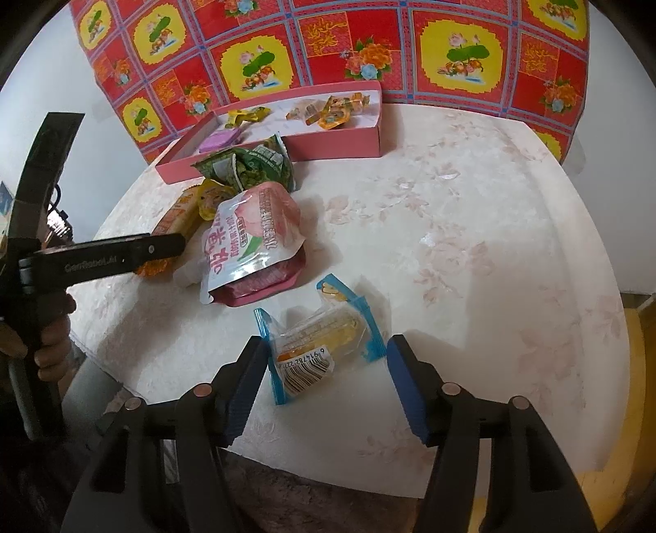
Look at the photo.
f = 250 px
(1) Is the surface at <169, 293> more than 8 centimeters from where the picture was taken? (Y/N)
Solution: Y
(2) i need the depth for the surface at <367, 286>
In cm, please.
Solution: 14.5
(3) Does the photo show a blue-edged cake packet? (Y/N)
Solution: Y
